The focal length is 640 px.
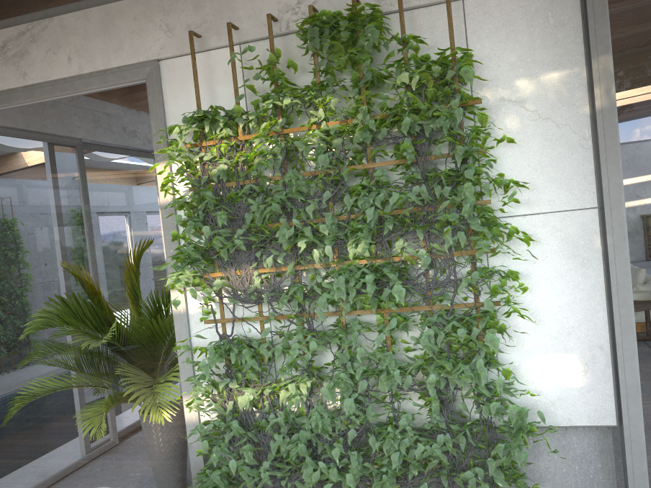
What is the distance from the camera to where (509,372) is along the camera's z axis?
107 inches

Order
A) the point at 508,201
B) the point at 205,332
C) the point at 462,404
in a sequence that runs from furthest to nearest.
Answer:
the point at 205,332, the point at 462,404, the point at 508,201

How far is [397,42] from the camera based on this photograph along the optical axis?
279 centimetres

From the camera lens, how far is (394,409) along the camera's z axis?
9.61ft

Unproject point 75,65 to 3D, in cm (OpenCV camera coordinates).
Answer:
(-131, -93, 333)

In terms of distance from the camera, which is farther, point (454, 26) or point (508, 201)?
point (454, 26)

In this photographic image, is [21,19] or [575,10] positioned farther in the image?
[21,19]

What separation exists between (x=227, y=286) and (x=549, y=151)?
5.11 feet

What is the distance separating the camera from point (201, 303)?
3.09 meters

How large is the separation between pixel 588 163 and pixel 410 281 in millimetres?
896

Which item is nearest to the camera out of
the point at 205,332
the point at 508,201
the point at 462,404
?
the point at 508,201

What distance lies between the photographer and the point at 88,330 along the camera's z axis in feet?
11.4

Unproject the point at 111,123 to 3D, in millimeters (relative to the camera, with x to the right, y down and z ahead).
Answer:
(-1132, -637, 3356)

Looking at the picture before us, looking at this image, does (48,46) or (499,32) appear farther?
(48,46)

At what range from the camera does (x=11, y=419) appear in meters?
3.64

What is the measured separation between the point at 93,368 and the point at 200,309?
0.79 m

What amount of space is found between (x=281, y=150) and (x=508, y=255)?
1.11m

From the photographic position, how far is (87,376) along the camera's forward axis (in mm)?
3487

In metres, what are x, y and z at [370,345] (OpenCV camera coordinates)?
(0.21, 0.48, 3.02)

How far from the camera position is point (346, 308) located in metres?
2.74

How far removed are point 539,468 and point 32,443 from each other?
2751 mm

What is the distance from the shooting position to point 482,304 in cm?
272

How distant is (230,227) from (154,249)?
1.51 feet
